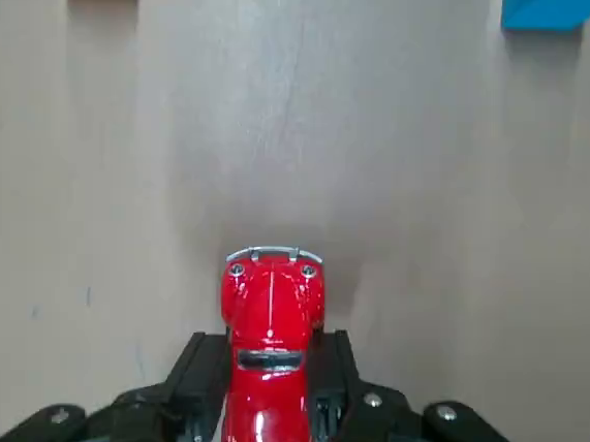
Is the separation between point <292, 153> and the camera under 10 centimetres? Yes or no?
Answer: No
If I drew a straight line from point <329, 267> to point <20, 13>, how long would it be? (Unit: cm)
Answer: About 18.3 centimetres, straight-line.
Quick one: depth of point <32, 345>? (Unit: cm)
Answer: Roughly 19.4 centimetres.
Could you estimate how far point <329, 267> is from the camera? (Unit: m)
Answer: Around 0.189 metres.
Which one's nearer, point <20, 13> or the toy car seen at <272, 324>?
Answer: The toy car seen at <272, 324> is closer to the camera.
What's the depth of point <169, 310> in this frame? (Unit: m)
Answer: I'd say 0.192 metres.
